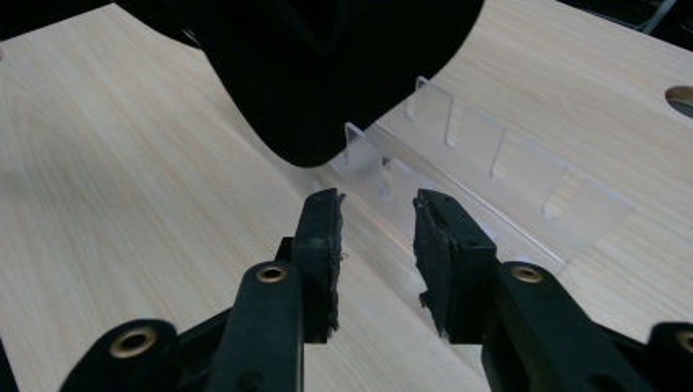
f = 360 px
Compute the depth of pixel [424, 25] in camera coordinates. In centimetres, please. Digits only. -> 20.1
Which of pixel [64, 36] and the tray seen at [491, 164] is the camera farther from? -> pixel [64, 36]
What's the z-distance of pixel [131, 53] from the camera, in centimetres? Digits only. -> 36.8
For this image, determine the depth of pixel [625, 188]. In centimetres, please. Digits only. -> 26.6
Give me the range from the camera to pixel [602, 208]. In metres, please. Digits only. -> 0.189
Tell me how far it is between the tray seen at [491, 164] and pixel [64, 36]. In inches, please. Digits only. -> 18.0
